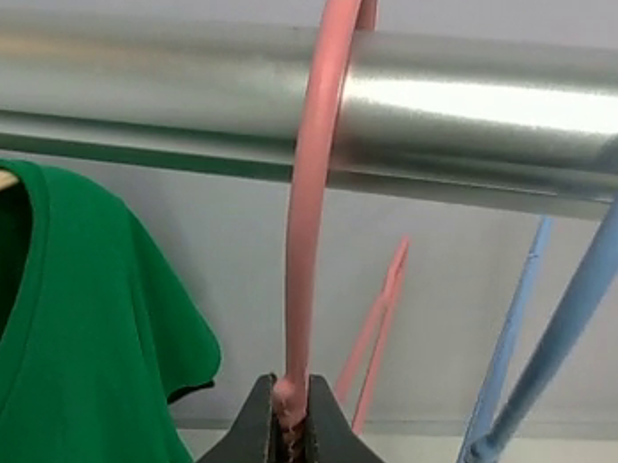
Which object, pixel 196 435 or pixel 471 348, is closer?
pixel 471 348

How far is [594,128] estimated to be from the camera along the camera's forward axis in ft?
0.40

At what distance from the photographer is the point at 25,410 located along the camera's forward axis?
0.27 meters

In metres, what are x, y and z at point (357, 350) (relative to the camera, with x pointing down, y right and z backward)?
(0.094, 0.039, -0.544)

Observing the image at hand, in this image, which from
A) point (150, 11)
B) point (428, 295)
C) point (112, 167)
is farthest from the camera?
point (428, 295)

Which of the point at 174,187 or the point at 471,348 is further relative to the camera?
the point at 471,348

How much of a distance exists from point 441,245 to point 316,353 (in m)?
0.15

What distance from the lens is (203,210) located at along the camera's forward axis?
0.47 metres

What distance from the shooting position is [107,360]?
0.35m

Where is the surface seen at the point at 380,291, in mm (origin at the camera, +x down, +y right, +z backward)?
(45, 53, -515)

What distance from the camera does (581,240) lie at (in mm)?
470

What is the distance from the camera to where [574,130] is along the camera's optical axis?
4.83 inches

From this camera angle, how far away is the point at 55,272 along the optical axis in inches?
11.77

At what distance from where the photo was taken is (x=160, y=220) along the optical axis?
0.48m

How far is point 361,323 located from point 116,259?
0.768 ft

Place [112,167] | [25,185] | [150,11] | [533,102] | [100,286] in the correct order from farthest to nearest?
1. [112,167]
2. [150,11]
3. [100,286]
4. [25,185]
5. [533,102]

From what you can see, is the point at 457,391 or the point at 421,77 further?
the point at 457,391

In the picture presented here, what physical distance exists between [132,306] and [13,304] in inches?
4.54

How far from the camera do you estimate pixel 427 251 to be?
486 mm

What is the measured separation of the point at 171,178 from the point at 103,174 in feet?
0.14

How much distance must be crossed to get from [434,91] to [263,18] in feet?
0.89

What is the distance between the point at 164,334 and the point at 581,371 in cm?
34.7

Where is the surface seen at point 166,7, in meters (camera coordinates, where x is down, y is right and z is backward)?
(-0.116, -0.075, -0.377)
